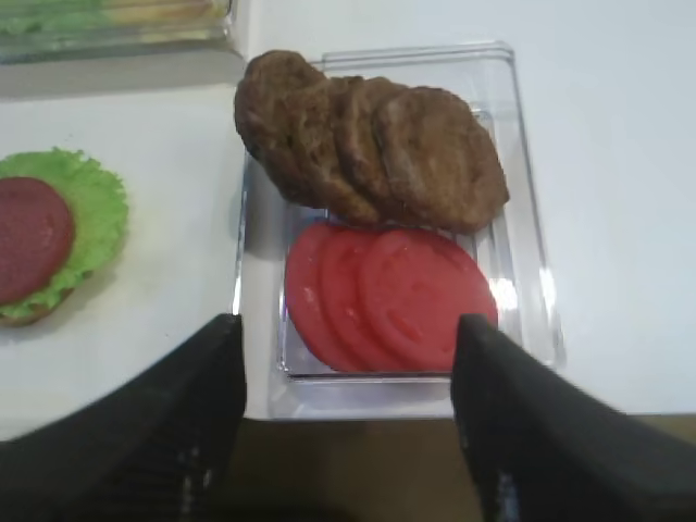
aim check on the meat patty seen at x=440, y=158, tolerance 20 mm No
Tell me whether the jaws would still fall short of the meat patty seen at x=440, y=158 once pushed 90 mm along their axis. Yes
Please report the distance between the fingertips and the patties seen at x=370, y=147. Give it in millimetres. Digits only. 178
